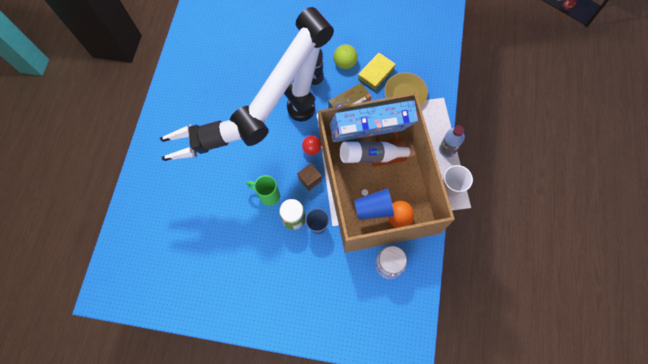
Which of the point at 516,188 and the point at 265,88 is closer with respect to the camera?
the point at 265,88

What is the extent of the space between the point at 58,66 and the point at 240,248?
5.647ft

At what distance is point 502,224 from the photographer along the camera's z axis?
6.794 ft

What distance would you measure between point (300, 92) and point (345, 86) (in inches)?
9.05

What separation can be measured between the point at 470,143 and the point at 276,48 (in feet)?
3.56

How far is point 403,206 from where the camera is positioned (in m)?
1.34

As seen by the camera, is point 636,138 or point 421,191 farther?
point 636,138

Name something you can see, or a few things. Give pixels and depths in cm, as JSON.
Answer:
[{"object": "jar", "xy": [292, 214], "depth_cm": 132.1}, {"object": "sponge", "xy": [376, 71], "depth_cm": 155.3}, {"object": "block", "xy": [309, 177], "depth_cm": 141.1}]

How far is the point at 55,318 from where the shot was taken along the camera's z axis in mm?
1971

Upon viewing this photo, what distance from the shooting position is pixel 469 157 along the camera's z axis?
2.18 meters

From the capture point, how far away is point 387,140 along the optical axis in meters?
1.43

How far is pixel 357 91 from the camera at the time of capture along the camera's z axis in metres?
1.48

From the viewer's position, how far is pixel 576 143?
2.20 m

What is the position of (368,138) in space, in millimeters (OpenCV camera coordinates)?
(146, -144, 1505)

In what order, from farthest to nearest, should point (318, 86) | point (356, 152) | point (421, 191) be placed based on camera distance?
point (318, 86) → point (421, 191) → point (356, 152)

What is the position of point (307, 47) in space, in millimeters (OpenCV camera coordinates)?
(-44, -349, 1187)

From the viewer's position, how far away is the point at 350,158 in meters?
1.29

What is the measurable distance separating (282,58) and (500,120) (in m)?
1.44
